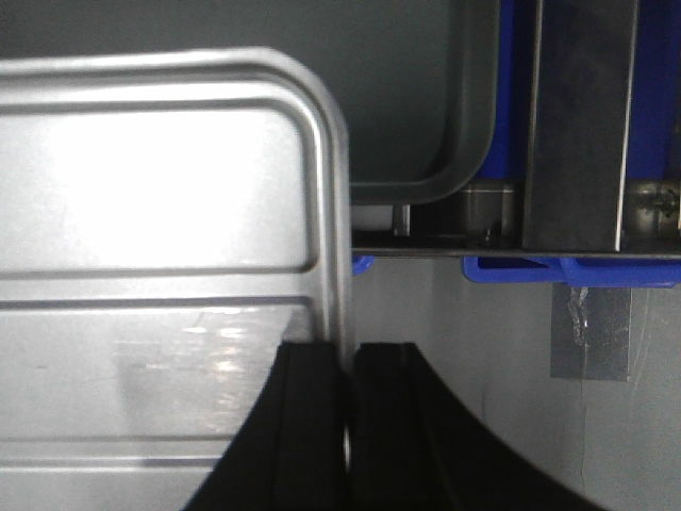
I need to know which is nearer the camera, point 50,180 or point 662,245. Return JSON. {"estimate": "point 50,180"}
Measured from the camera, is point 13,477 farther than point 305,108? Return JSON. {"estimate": true}
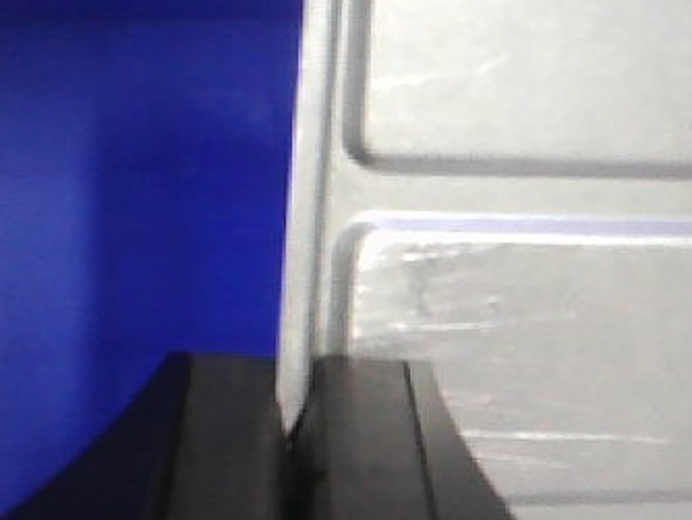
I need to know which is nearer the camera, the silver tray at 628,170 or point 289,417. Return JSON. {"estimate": "point 289,417"}
